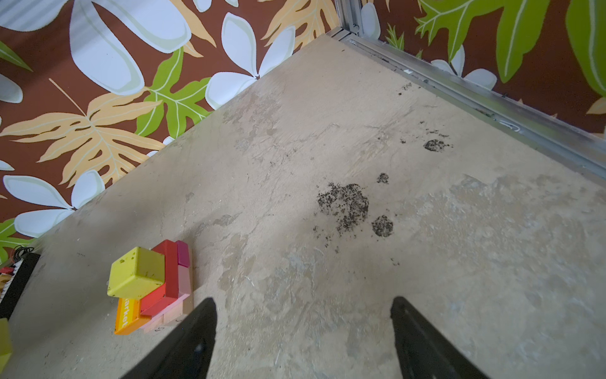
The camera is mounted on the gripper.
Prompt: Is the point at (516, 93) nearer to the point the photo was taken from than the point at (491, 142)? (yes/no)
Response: no

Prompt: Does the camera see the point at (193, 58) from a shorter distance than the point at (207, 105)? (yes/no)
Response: yes

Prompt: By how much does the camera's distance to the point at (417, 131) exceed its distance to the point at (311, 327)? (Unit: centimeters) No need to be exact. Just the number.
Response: 5

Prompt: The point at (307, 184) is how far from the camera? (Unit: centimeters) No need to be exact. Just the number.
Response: 25

